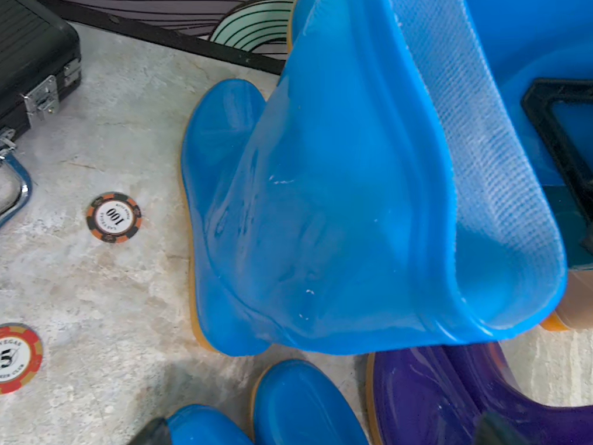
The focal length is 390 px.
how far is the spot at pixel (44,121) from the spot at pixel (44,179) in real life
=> Close to 4.3 centimetres.
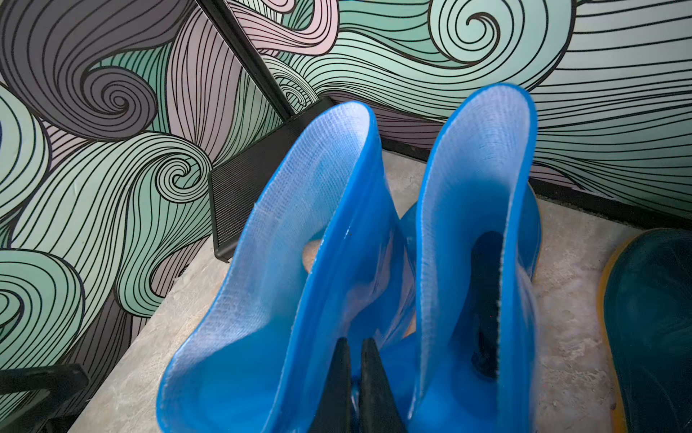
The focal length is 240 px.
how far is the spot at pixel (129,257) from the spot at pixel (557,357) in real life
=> Close to 69.1 centimetres.
